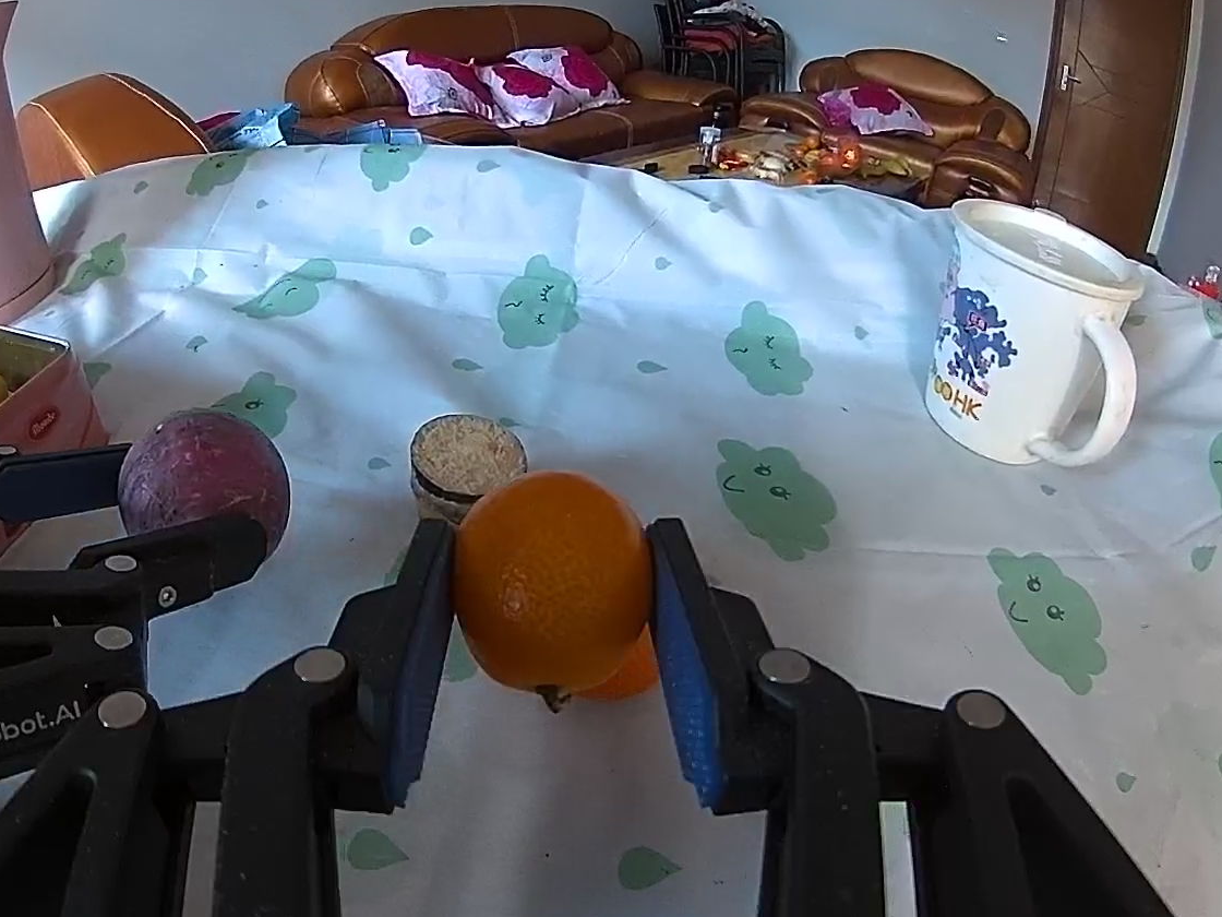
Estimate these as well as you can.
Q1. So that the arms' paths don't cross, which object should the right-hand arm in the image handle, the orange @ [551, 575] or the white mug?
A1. the white mug

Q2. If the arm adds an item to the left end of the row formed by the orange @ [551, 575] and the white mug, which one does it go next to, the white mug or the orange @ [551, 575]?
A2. the orange

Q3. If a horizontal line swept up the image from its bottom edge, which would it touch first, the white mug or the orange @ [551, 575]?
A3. the orange

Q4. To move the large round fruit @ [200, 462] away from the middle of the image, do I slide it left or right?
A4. left

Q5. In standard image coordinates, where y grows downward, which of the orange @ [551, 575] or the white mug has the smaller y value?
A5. the white mug

